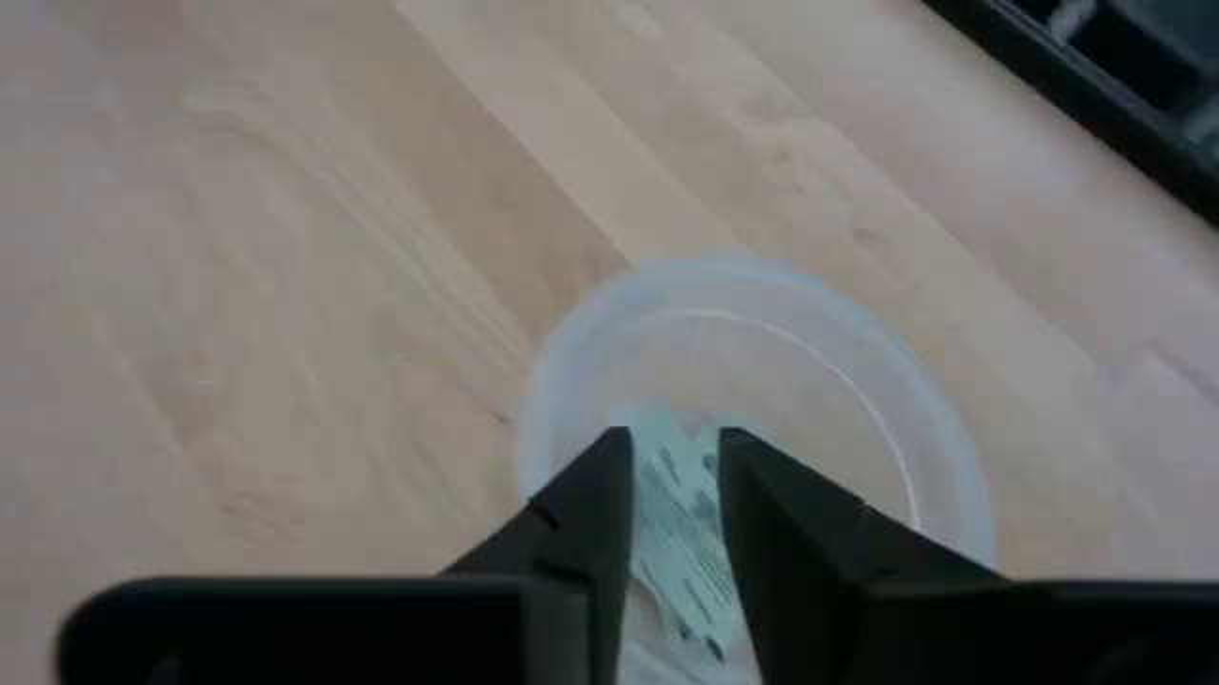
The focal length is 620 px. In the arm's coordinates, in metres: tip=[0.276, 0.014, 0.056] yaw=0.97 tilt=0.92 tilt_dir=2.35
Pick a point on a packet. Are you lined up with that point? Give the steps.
Packet: at (680, 518)
Going straight down, the gripper lands at: (586, 542)
Gap right in the picture ≈ 0.025 m
Gap up in the picture ≈ 0.006 m
Picture right, in the arm's axes = (cos(yaw), sin(yaw)) = (cos(0.97), sin(0.97)) = (0.565, 0.825)
Picture up, in the arm's axes = (-sin(yaw), cos(yaw)) = (-0.825, 0.565)
Move = gap right × picture right + gap up × picture up = 0.025 × (0.565, 0.825) + 0.006 × (-0.825, 0.565) = (0.009, 0.024) m
Target = tip + move = (0.276, 0.014) + (0.009, 0.024) = (0.285, 0.038) m
Length of the move = √(0.009² + 0.024²) = 0.026 m
Lined up (within 0.02 m)? 0.026 ≥ 0.02, so no
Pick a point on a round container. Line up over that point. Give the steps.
Round container: at (764, 326)
Going straight down, the gripper lands at: (586, 542)
Gap right in the picture ≈ 0.063 m
Gap up in the picture ≈ 0.078 m
Picture right, in the arm's axes = (cos(yaw), sin(yaw)) = (cos(0.97), sin(0.97)) = (0.565, 0.825)
Picture up, in the arm's axes = (-sin(yaw), cos(yaw)) = (-0.825, 0.565)
Move = gap right × picture right + gap up × picture up = 0.063 × (0.565, 0.825) + 0.078 × (-0.825, 0.565) = (-0.029, 0.096) m
Target = tip + move = (0.276, 0.014) + (-0.029, 0.096) = (0.247, 0.110) m
Length of the move = √((-0.029)² + 0.096²) = 0.100 m
Already lined up (within 0.02 m)? 0.100 ≥ 0.02, so no
